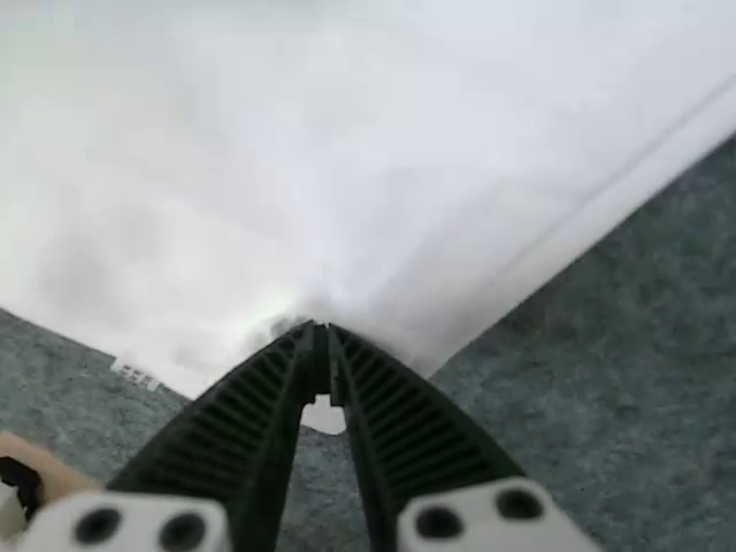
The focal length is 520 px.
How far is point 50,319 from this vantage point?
6.51 inches

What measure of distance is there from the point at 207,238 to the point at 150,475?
0.069 metres

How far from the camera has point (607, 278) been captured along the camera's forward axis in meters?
0.130

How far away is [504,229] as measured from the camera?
0.125 metres

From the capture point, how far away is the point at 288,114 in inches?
4.67

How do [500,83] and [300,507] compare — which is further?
[300,507]

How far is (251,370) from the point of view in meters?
0.111

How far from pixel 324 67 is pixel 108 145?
0.195 ft

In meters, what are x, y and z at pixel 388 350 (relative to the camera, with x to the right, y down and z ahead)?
(0.008, 0.023, 0.146)

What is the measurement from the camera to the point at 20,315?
16.7 centimetres

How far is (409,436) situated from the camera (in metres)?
0.093

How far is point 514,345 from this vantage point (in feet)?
0.475

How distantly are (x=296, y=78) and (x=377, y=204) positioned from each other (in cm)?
3.3

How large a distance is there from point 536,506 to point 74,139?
0.425 feet

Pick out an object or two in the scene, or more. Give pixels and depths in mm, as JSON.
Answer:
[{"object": "white shirt", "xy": [369, 151], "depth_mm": 118}]

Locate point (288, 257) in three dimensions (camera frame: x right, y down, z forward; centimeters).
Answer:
(-1.9, -0.3, 13.6)

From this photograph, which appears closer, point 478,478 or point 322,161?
point 478,478

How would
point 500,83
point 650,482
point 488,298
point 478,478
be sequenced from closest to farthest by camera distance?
point 478,478
point 500,83
point 488,298
point 650,482
